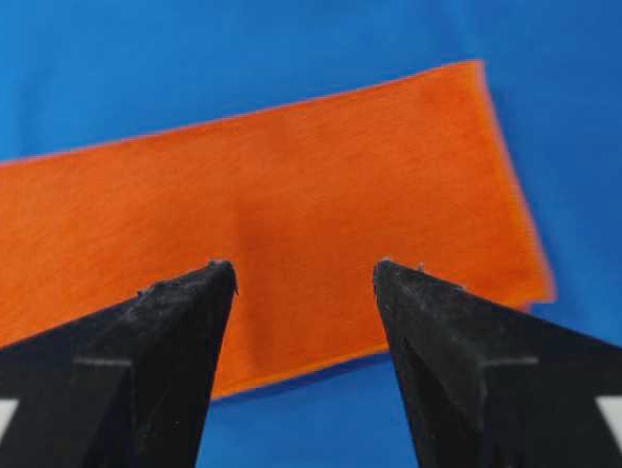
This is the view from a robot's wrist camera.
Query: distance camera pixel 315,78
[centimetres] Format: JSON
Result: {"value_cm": 38}
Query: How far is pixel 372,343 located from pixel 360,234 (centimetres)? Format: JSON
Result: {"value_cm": 5}
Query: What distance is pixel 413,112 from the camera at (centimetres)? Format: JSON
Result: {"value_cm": 36}
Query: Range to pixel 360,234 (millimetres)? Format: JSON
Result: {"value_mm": 333}
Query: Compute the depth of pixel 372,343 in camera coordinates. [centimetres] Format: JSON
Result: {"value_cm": 31}
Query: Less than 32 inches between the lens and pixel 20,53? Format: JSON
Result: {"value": true}
